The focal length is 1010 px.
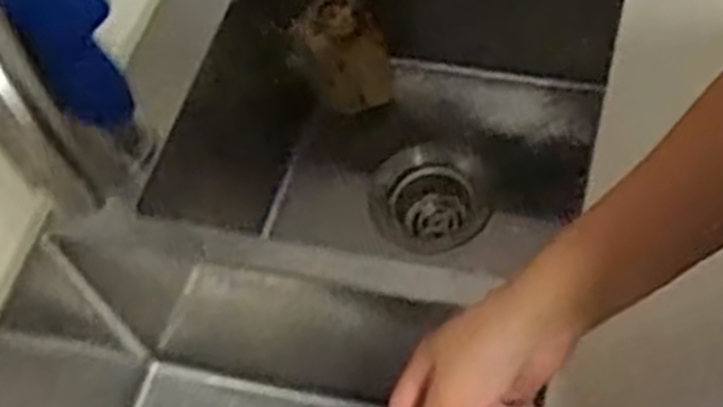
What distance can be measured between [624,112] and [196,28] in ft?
1.138

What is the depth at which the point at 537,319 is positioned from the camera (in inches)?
19.69

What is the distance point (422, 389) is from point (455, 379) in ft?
0.092

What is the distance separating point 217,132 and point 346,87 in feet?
0.387

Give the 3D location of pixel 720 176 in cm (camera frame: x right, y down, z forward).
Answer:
(17.6, -1.3, 47.6)

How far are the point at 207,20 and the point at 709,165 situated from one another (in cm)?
46.1

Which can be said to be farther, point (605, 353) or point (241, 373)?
point (241, 373)

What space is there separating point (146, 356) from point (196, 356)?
0.040m

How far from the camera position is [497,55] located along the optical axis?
936mm

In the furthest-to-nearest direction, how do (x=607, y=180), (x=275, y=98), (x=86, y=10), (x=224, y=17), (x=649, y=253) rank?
(x=275, y=98)
(x=224, y=17)
(x=607, y=180)
(x=86, y=10)
(x=649, y=253)

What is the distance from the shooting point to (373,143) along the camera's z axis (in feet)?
3.047

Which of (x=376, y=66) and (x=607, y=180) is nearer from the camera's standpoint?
(x=607, y=180)

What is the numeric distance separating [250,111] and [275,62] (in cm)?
5.4

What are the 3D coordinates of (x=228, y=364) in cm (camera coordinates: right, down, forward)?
(-10.4, 12.9, 84.7)

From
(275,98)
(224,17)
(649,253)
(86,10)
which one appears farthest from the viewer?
(275,98)

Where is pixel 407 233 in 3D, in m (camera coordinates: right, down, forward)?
(0.043, 0.028, 0.941)

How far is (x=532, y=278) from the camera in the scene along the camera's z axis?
0.497m

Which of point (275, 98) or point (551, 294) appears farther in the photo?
point (275, 98)

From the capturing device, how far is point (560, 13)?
901mm

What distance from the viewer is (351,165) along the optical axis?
0.922m

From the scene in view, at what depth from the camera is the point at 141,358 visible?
0.860m

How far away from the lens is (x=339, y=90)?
90.7cm

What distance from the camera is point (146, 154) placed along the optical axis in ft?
2.383
